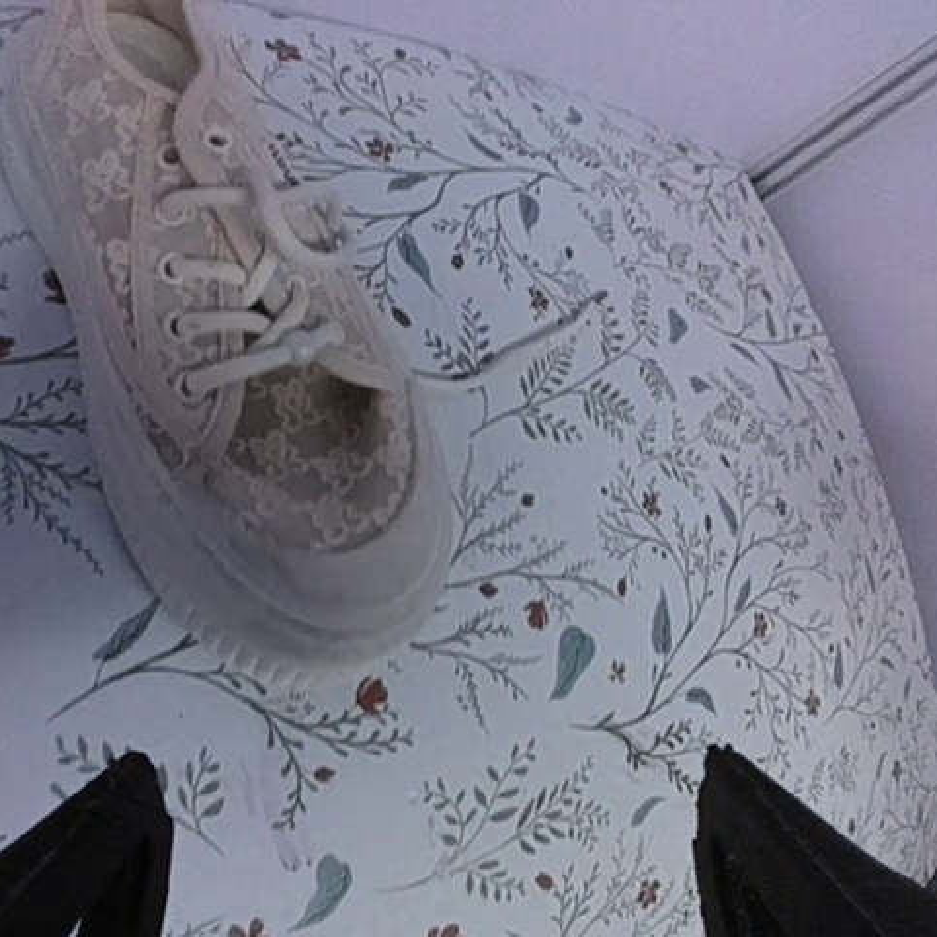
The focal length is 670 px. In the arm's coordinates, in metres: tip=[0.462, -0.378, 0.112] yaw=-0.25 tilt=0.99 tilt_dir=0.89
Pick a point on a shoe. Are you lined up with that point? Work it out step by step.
Shoe: pixel (272, 463)
Where the gripper would land, going straight down: (238, 762)
Gap right in the image ≈ -0.011 m (measured in the arm's xy plane; from this camera angle, the point appears right of the landing spot)
Gap up in the image ≈ 0.075 m
Image right, in the arm's axes = (cos(yaw), sin(yaw)) = (cos(-0.25), sin(-0.25)) = (0.969, -0.247)
Image up, in the arm's axes = (-sin(yaw), cos(yaw)) = (0.247, 0.969)
Move = gap right * image right + gap up * image up = -0.011 * (0.969, -0.247) + 0.075 * (0.247, 0.969) = (0.008, 0.075) m
Target = tip + move = (0.462, -0.378) + (0.008, 0.075) = (0.470, -0.303) m
Length of the move = sqrt(0.008^2 + 0.075^2) = 0.075 m
Lined up (within 0.02 m)? 0.075 >= 0.02, so no
